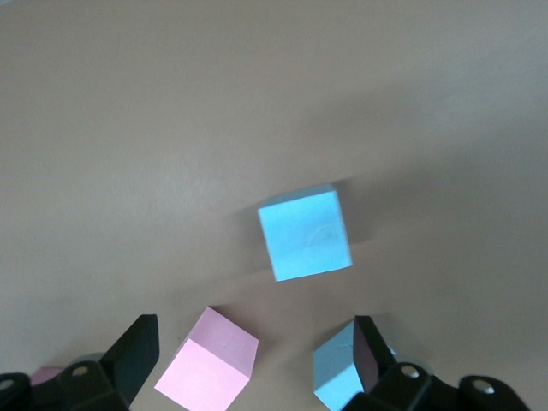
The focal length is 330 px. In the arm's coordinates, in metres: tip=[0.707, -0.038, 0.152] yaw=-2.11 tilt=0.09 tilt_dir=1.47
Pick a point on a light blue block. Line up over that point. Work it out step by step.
Light blue block: pixel (337, 383)
Spot straight below the gripper: (274, 273)
Offset right in the picture ≈ 0.050 m
Offset up in the picture ≈ -0.096 m
Picture right, in the arm's axes = (cos(yaw), sin(yaw)) = (cos(-2.11), sin(-2.11)) = (-0.513, -0.858)
Picture up, in the arm's axes = (-sin(yaw), cos(yaw)) = (0.858, -0.513)
Move = offset right × picture right + offset up × picture up = 0.050 × (-0.513, -0.858) + (-0.096) × (0.858, -0.513) = (-0.108, 0.006) m
Target = tip + move = (0.707, -0.038) + (-0.108, 0.006) = (0.599, -0.032) m
Length of the move = √((-0.108)² + 0.006²) = 0.108 m
Lined up to begin with (within 0.02 m)? 0.108 ≥ 0.02, so no
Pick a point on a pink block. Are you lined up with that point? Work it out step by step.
Pink block: pixel (210, 370)
Spot straight below the gripper: (274, 273)
Offset right in the picture ≈ -0.056 m
Offset up in the picture ≈ -0.086 m
Picture right, in the arm's axes = (cos(yaw), sin(yaw)) = (cos(-2.11), sin(-2.11)) = (-0.513, -0.858)
Picture up, in the arm's axes = (-sin(yaw), cos(yaw)) = (0.858, -0.513)
Move = offset right × picture right + offset up × picture up = -0.056 × (-0.513, -0.858) + (-0.086) × (0.858, -0.513) = (-0.045, 0.092) m
Target = tip + move = (0.707, -0.038) + (-0.045, 0.092) = (0.662, 0.054) m
Length of the move = √((-0.045)² + 0.092²) = 0.102 m
Lined up (within 0.02 m)? 0.102 ≥ 0.02, so no
